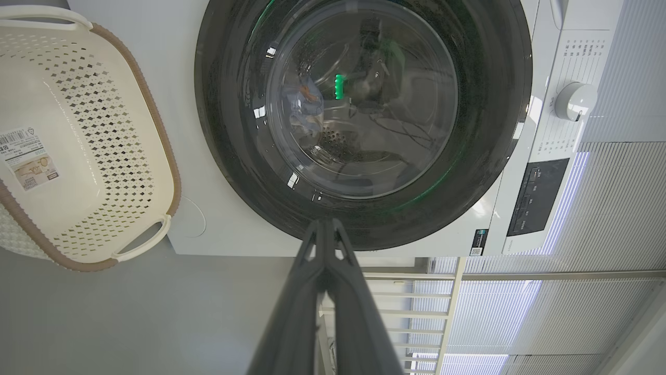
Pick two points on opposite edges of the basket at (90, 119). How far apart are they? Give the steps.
Physical size ~ 29.7 cm
Edges: (90, 22), (90, 270)
Size in pixels = 270 - 22 = 248 px
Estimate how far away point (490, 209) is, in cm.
43.1
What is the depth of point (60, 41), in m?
0.291
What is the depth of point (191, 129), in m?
0.418
